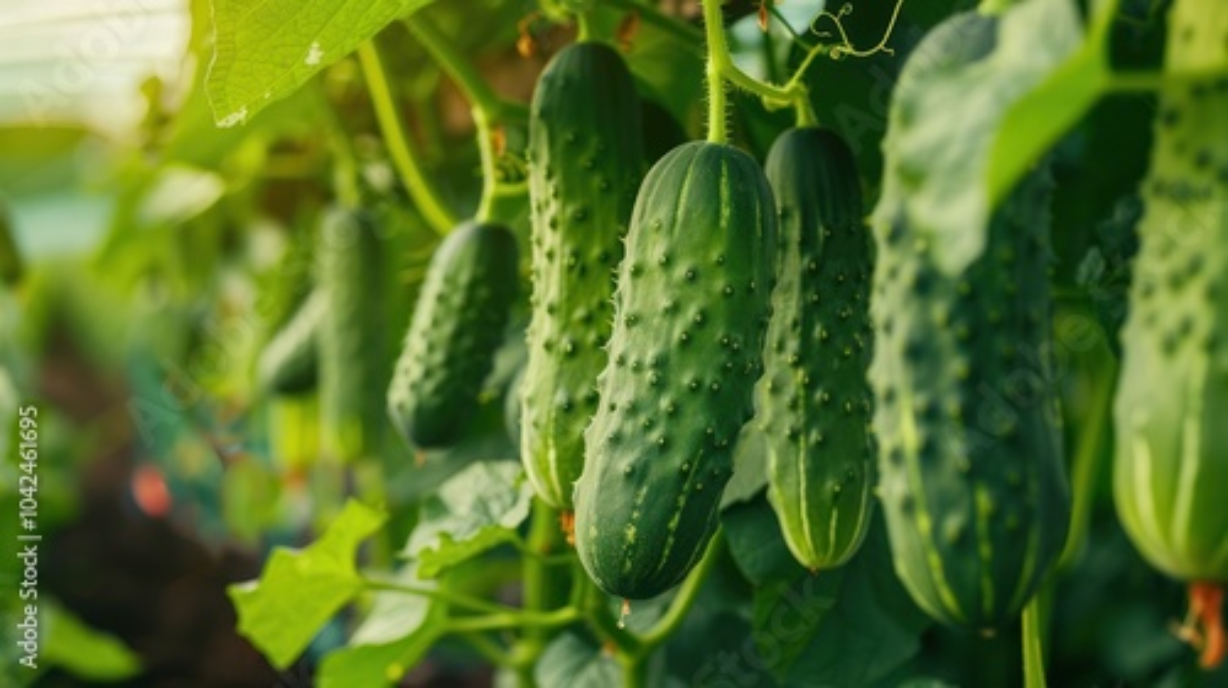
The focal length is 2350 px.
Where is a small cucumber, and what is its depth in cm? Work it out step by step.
Location: (575, 249)
Opposite edges: (551, 504), (595, 43)
Apparent size = sqrt((595 - 551)^2 + (504 - 43)^2) = 463 px
Real size ≈ 11.8 cm
Depth = focal length * real size / apparent size = 2350 * 11.8 / 463 = 59.9 cm
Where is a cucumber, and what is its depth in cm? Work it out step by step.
Location: (968, 391)
Opposite edges: (954, 18), (978, 627)
Apparent size = sqrt((978 - 954)^2 + (627 - 18)^2) = 609 px
Real size ≈ 12.8 cm
Depth = focal length * real size / apparent size = 2350 * 12.8 / 609 = 49.4 cm
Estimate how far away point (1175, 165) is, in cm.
47.6
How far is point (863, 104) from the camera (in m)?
0.619
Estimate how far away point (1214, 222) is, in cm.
46.8
